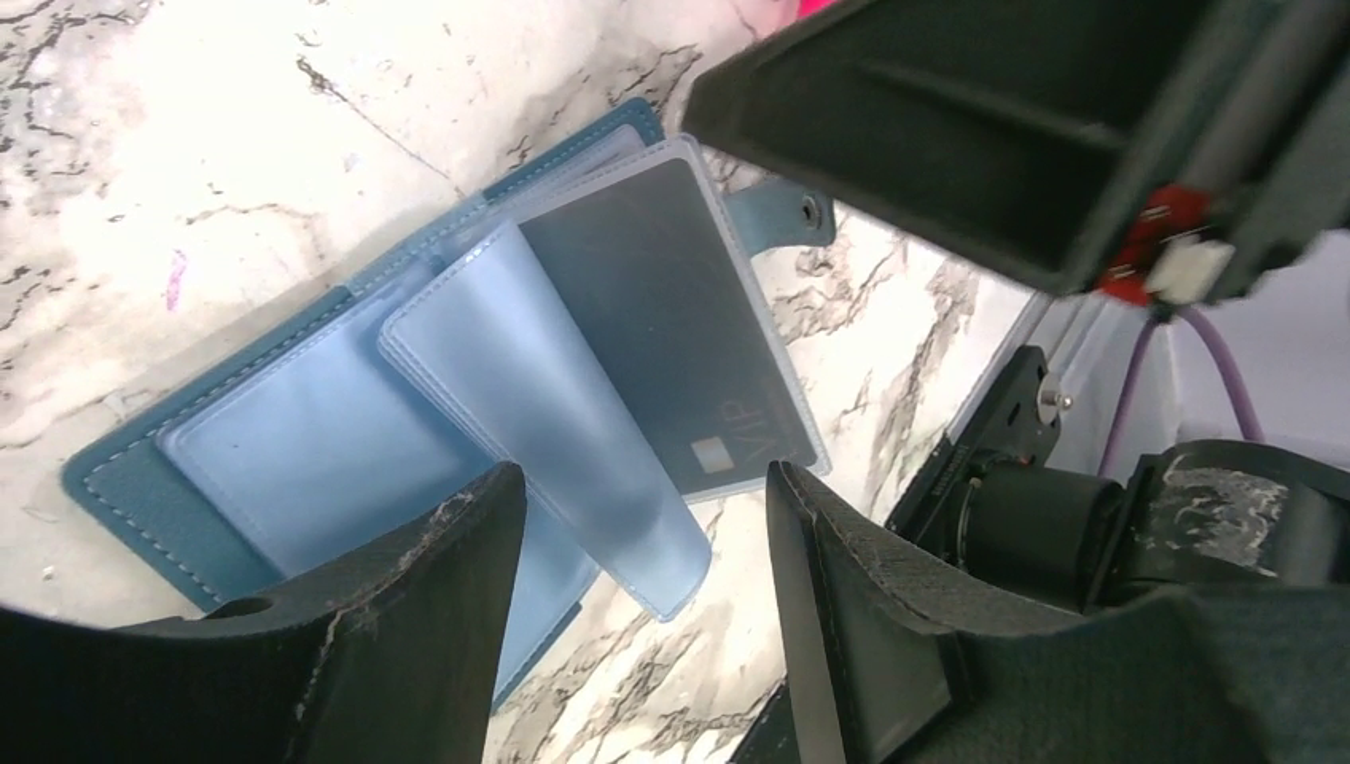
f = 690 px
what depth is the card holder near (238,462) at
Answer: approximately 13.3 centimetres
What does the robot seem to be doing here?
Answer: It seems to be handling the plastic sleeves of an open card wallet.
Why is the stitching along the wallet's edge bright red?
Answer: It isn't red; it's pale, whitish-blue.
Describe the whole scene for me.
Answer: An open blue wallet with clear plastic sleeves lies on a white marble-patterned surface, with a dark card in one sleeve. Dark gripper fingers reach in from the bottom of the view. More black robot hardware and a purple cable are on the right.
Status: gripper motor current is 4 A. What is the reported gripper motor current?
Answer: The reported gripper motor current is 4 A.
